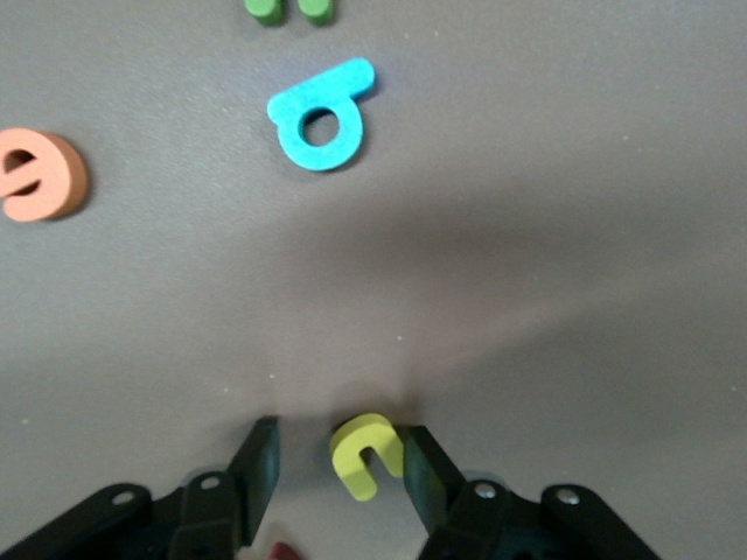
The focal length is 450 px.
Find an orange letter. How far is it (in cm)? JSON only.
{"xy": [41, 175], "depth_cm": 12.9}
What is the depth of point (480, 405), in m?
0.153
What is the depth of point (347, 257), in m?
0.143
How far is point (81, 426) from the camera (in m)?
0.154
